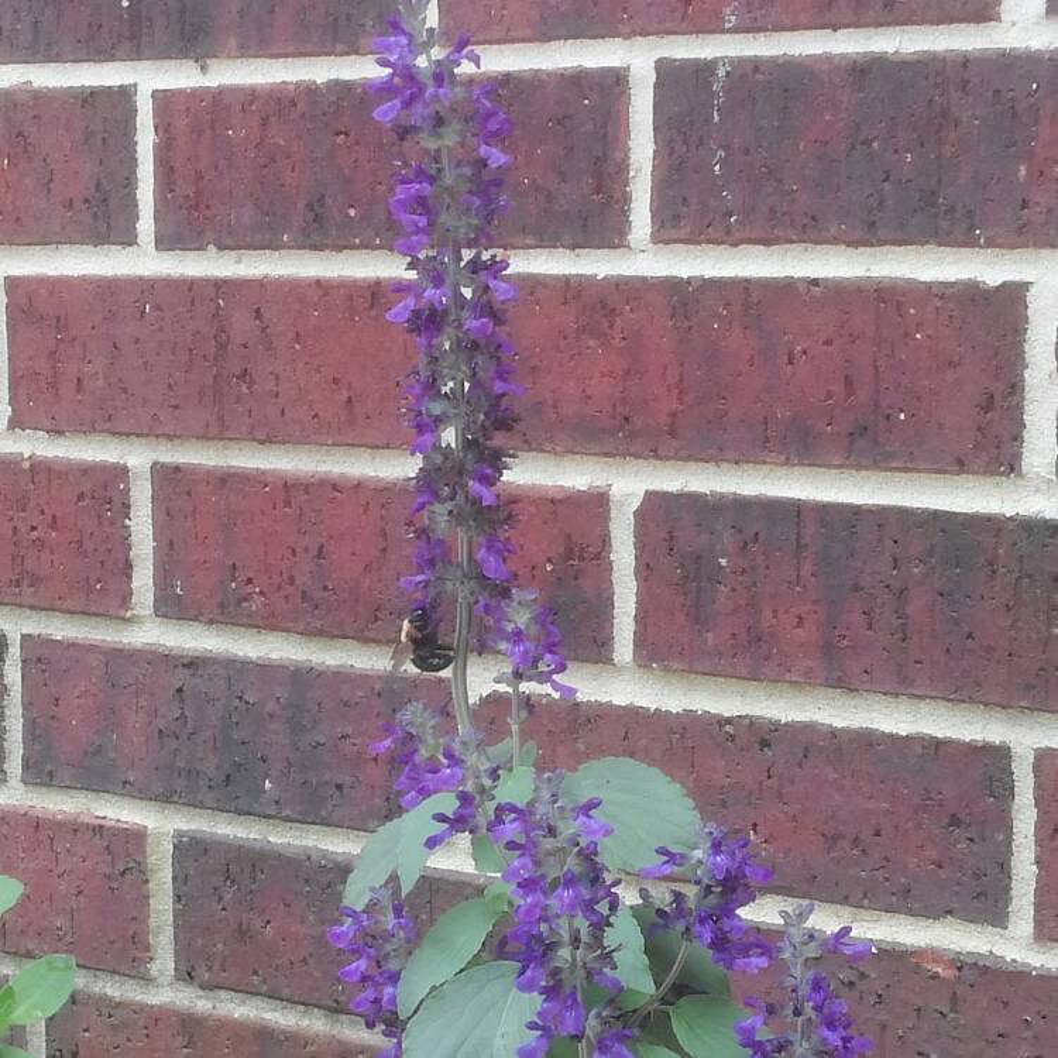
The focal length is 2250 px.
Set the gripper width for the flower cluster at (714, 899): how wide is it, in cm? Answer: Looks like 4.2 cm.
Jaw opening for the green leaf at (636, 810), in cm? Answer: Somewhere near 4.7 cm.
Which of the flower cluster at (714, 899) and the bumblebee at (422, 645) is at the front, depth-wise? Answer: The flower cluster is in front.
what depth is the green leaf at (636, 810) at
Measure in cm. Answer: Roughly 76.9 cm.
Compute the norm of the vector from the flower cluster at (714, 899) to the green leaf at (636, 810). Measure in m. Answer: About 0.041 m, straight-line.
